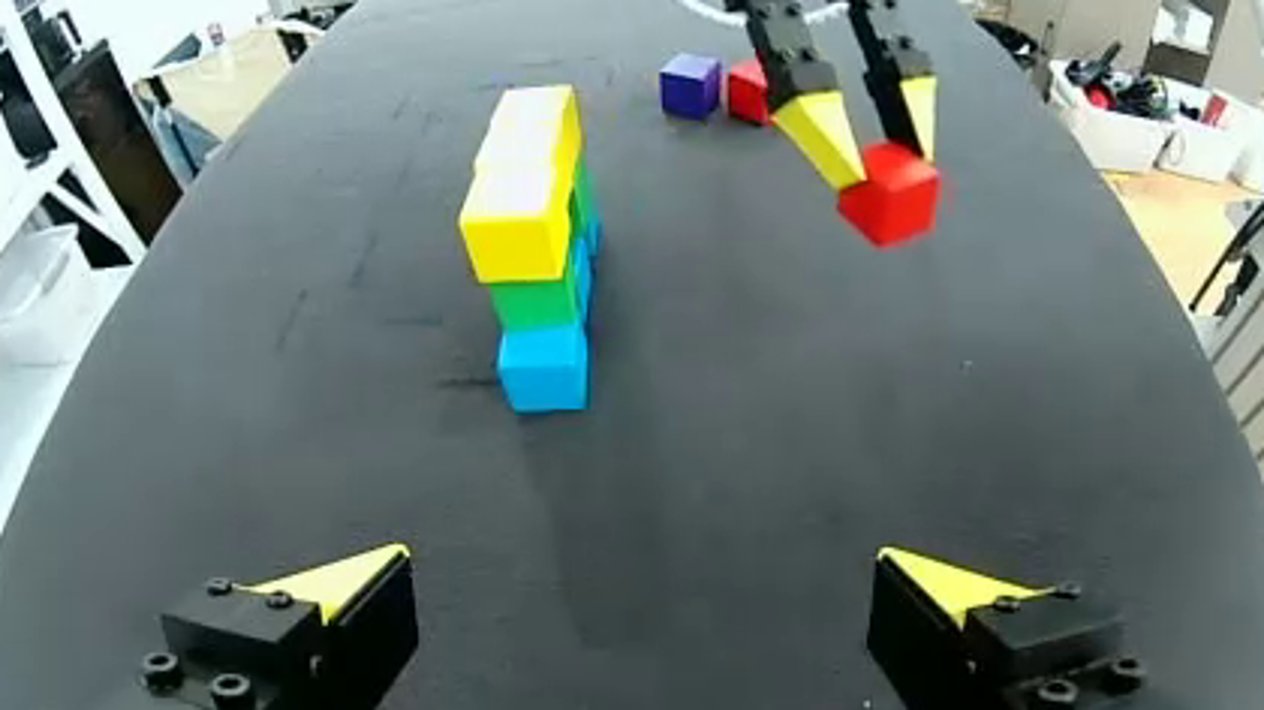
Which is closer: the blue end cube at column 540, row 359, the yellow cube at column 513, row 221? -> The closer one is the yellow cube.
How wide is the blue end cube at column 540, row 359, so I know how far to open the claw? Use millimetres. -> Close to 34 mm.
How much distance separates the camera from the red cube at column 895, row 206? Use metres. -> Around 0.230 m.
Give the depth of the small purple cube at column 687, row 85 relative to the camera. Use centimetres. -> Depth: 37.9 cm.
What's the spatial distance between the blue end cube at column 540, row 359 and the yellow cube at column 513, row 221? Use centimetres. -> Close to 5.8 cm.
